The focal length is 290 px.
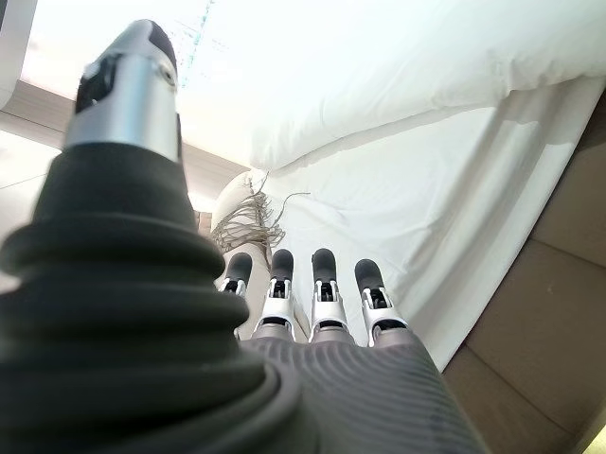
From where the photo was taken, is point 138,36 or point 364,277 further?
point 364,277

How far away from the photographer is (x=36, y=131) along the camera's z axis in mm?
2583

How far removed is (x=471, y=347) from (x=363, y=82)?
513 mm

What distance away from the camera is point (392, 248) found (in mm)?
508

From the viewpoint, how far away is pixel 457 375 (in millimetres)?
505

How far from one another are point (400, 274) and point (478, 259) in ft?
0.395

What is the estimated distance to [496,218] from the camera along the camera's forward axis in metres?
0.461

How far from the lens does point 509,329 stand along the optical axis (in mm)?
460

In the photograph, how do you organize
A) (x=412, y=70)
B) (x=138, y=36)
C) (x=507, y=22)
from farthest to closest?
(x=412, y=70) → (x=507, y=22) → (x=138, y=36)

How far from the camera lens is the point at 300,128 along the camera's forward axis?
2.817 feet

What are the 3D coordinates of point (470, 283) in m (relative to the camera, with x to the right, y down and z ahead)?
(0.299, 0.118, 0.482)

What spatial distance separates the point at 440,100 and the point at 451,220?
18.8 cm

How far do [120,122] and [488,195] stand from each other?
1.691 feet

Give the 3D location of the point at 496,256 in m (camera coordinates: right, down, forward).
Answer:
(0.333, 0.074, 0.472)

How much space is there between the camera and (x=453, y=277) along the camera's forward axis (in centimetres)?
47.9

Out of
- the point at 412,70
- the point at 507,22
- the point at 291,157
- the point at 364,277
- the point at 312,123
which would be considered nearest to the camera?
the point at 364,277

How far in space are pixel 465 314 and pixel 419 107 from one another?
34.9cm

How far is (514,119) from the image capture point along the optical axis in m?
0.433

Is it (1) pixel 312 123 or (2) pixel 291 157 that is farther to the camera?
(2) pixel 291 157

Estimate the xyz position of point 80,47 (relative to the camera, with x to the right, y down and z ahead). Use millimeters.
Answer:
(-1718, -1381, 2581)

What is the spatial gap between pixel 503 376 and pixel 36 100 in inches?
143.81

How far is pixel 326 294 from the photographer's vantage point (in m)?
0.149
